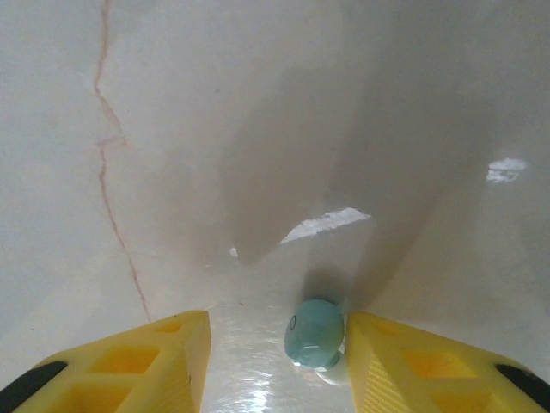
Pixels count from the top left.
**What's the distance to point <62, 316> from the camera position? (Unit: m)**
It's roughly 0.143 metres from the lens.

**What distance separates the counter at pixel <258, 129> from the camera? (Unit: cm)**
Roughly 7.3 centimetres from the viewpoint.

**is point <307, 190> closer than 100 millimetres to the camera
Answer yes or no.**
Yes

